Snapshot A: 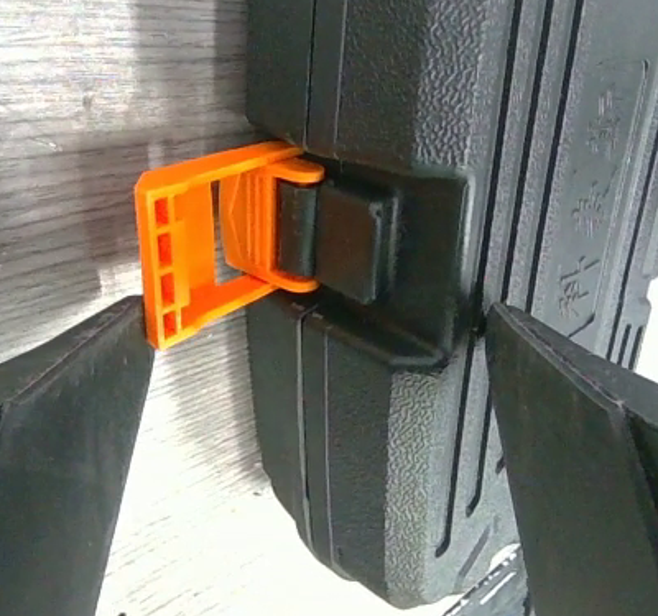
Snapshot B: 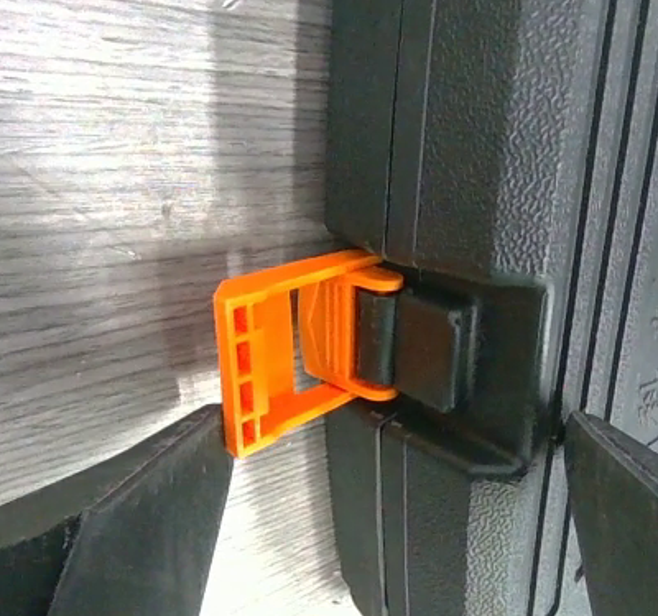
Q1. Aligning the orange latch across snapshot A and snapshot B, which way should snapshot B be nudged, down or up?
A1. up

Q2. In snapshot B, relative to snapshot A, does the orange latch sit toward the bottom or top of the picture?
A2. bottom

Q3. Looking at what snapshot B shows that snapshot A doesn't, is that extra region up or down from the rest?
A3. up

